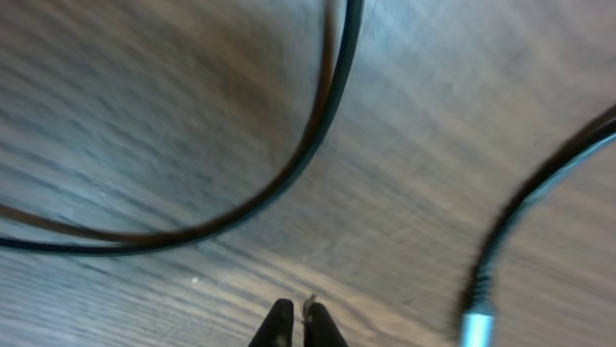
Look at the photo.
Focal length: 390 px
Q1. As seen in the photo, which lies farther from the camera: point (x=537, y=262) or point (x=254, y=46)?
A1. point (x=537, y=262)

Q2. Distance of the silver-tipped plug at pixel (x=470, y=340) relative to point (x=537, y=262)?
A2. 4.0 cm

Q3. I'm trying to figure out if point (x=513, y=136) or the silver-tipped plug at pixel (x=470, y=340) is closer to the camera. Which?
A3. point (x=513, y=136)

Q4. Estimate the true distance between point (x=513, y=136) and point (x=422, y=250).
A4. 4.5 cm

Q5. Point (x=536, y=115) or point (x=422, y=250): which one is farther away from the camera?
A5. point (x=422, y=250)

